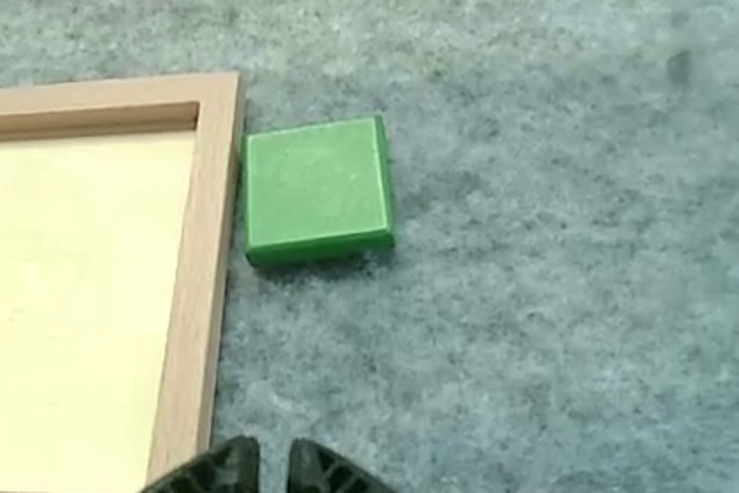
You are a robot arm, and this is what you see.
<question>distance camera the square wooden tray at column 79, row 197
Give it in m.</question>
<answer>Depth: 0.208 meters.</answer>
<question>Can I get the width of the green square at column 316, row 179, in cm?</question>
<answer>3.4 centimeters wide.</answer>
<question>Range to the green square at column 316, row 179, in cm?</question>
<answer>I'd say 18.8 centimeters.</answer>
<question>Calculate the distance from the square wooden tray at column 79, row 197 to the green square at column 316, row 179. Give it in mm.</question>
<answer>Best guess: 65 millimeters.</answer>
